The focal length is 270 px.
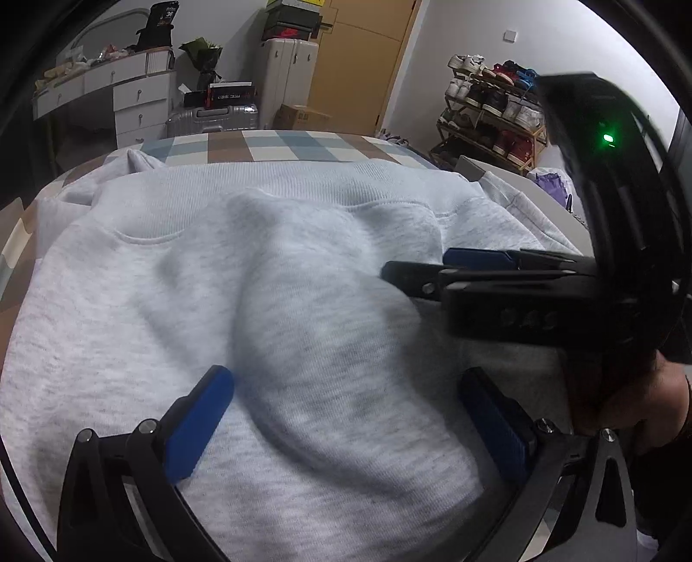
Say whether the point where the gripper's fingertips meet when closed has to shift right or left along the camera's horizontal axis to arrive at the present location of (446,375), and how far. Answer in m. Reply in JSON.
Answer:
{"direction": "right", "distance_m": 0.044}

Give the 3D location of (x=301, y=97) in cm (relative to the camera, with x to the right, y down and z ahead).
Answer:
(-27.2, -113.6, 120.8)

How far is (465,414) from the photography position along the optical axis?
100 mm

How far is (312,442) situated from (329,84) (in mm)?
2272

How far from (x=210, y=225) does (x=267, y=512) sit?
0.499ft

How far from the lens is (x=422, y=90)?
1615 mm

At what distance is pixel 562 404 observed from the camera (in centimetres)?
9.8

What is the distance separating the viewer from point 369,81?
1.68 metres

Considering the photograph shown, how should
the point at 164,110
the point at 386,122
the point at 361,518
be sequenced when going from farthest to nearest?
the point at 386,122, the point at 164,110, the point at 361,518

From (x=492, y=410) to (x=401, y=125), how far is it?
7.933 feet

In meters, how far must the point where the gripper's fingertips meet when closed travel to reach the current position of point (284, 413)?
0.04

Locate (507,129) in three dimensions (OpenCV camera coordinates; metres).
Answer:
(0.806, -0.861, 1.001)

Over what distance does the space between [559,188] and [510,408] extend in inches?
53.37

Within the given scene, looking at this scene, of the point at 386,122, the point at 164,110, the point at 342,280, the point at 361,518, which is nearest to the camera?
the point at 361,518

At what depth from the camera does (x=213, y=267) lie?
137mm

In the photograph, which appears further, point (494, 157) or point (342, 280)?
point (494, 157)

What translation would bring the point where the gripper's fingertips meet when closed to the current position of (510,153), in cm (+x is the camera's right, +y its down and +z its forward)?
(80.0, -74.9, 88.5)

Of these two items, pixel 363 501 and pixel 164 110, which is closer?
pixel 363 501

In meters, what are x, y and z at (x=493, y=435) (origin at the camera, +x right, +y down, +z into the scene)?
(0.051, 0.049, 0.076)

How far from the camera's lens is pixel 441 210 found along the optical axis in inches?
8.85

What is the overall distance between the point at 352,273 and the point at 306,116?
50.96 inches

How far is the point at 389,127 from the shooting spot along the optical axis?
2.05m

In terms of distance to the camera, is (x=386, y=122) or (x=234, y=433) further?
(x=386, y=122)

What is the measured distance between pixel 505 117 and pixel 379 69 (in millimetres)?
1306

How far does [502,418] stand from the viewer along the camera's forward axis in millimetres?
74

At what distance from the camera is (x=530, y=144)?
93.8 centimetres

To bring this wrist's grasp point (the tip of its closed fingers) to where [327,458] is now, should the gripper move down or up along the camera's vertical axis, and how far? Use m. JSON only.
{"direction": "down", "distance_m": 0.026}
